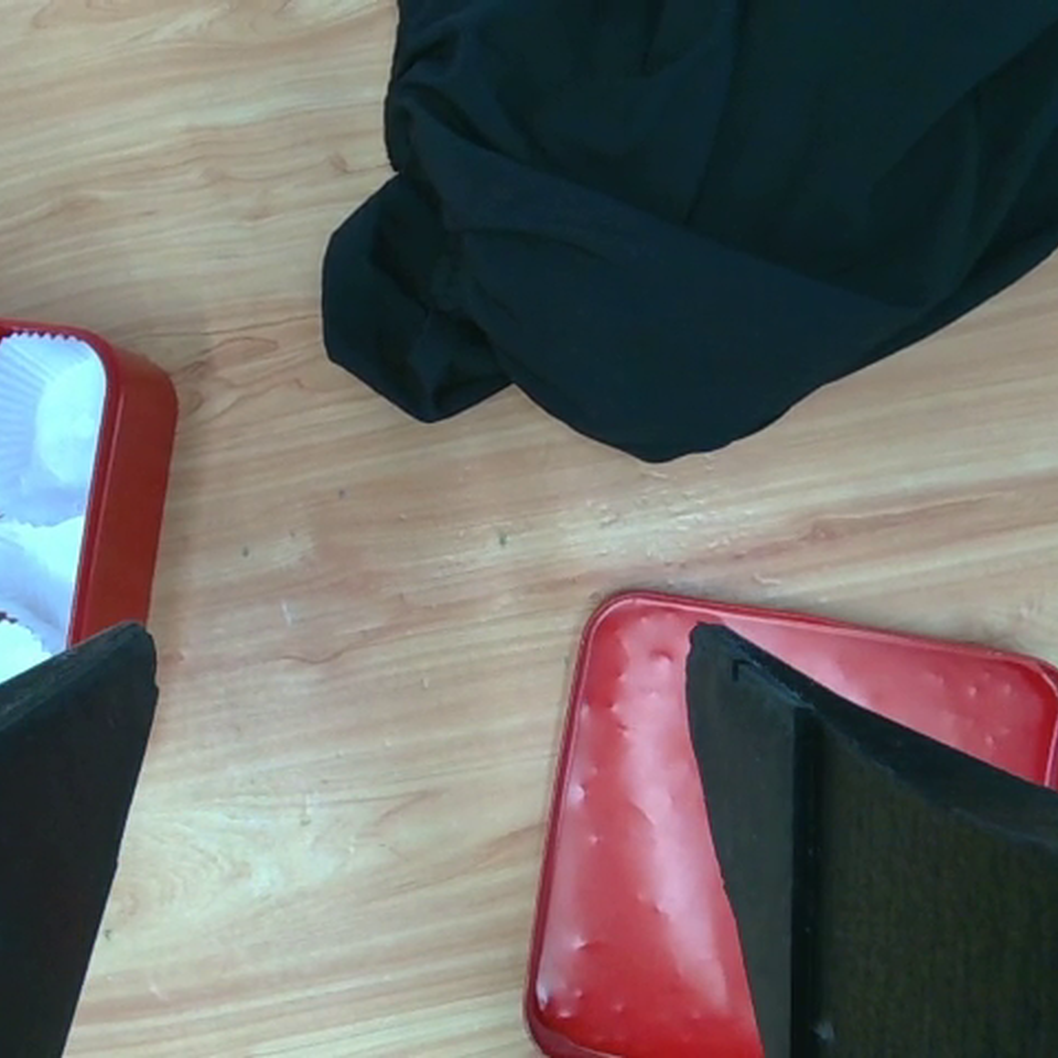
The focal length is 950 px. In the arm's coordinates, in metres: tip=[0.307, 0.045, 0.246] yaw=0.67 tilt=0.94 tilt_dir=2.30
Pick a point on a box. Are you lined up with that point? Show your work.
Box: pixel (135, 463)
Where the gripper would land if lowered vertically: (492, 611)
Gap right in the picture ≈ -0.132 m
Gap up in the picture ≈ 0.055 m
Picture right, in the arm's axes = (cos(yaw), sin(yaw)) = (cos(0.67), sin(0.67)) = (0.784, 0.621)
Picture up, in the arm's axes = (-sin(yaw), cos(yaw)) = (-0.621, 0.784)
Move = gap right * picture right + gap up * picture up = -0.132 * (0.784, 0.621) + 0.055 * (-0.621, 0.784) = (-0.138, -0.039) m
Target = tip + move = (0.307, 0.045) + (-0.138, -0.039) = (0.169, 0.006) m
Distance to move = sqrt((-0.138)^2 + (-0.039)^2) = 0.143 m
Lined up (within 0.02 m)? 0.143 >= 0.02, so no
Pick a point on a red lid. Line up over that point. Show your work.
Red lid: pixel (655, 862)
Where the gripper would land if lowered vertically: (492, 611)
Gap right in the picture ≈ 0.064 m
Gap up in the picture ≈ -0.098 m
Picture right, in the arm's axes = (cos(yaw), sin(yaw)) = (cos(0.67), sin(0.67)) = (0.784, 0.621)
Picture up, in the arm's axes = (-sin(yaw), cos(yaw)) = (-0.621, 0.784)
Move = gap right * picture right + gap up * picture up = 0.064 * (0.784, 0.621) + (-0.098) * (-0.621, 0.784) = (0.111, -0.037) m
Target = tip + move = (0.307, 0.045) + (0.111, -0.037) = (0.418, 0.008) m
Distance to move = sqrt(0.111^2 + (-0.037)^2) = 0.117 m
Lined up already (within 0.02 m)? 0.117 >= 0.02, so no
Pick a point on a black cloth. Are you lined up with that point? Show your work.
Black cloth: pixel (765, 199)
Where the gripper would land if lowered vertically: (492, 611)
Gap right in the picture ≈ 0.099 m
Gap up in the picture ≈ 0.146 m
Picture right, in the arm's axes = (cos(yaw), sin(yaw)) = (cos(0.67), sin(0.67)) = (0.784, 0.621)
Picture up, in the arm's axes = (-sin(yaw), cos(yaw)) = (-0.621, 0.784)
Move = gap right * picture right + gap up * picture up = 0.099 * (0.784, 0.621) + 0.146 * (-0.621, 0.784) = (-0.013, 0.176) m
Target = tip + move = (0.307, 0.045) + (-0.013, 0.176) = (0.294, 0.221) m
Distance to move = sqrt((-0.013)^2 + 0.176^2) = 0.176 m
Lined up (within 0.02 m)? 0.176 >= 0.02, so no
